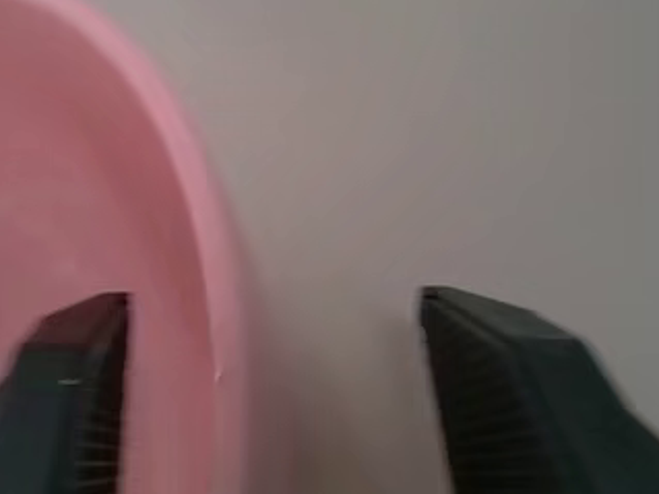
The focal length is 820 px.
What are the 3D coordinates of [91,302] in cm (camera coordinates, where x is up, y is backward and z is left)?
(-0.7, -9.3, 2.8)

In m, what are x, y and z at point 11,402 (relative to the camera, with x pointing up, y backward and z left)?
(-0.014, -0.069, 0.028)

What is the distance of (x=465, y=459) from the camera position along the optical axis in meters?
0.09

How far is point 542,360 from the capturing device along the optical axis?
8.0 cm

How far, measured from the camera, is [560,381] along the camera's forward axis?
0.256 feet

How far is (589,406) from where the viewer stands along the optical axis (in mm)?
76

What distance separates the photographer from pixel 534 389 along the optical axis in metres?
0.08

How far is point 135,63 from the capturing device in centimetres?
9.0

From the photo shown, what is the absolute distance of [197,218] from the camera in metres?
0.08

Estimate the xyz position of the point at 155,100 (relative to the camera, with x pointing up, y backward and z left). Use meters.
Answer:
(0.016, -0.085, 0.019)

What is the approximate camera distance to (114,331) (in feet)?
0.28

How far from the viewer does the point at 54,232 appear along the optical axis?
0.14m
